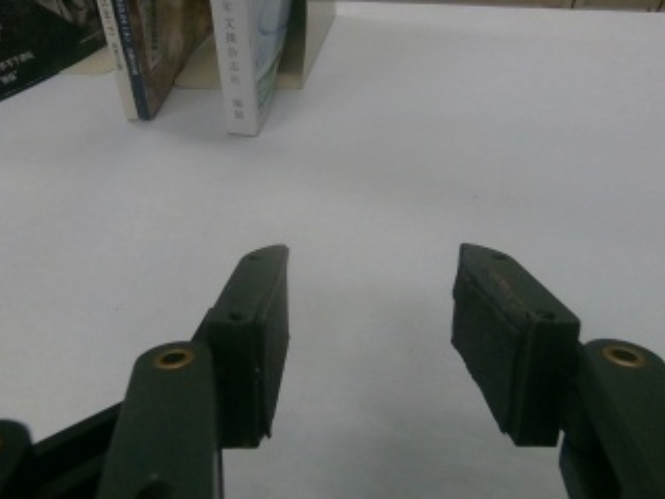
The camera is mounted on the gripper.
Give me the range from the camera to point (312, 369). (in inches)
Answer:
5.6 inches
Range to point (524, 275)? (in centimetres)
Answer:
8.5 centimetres
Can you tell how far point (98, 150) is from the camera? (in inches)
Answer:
9.3 inches
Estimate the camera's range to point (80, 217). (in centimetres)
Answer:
19.9 centimetres
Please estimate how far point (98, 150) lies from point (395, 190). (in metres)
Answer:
0.157 metres
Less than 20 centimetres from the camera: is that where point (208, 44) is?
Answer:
No
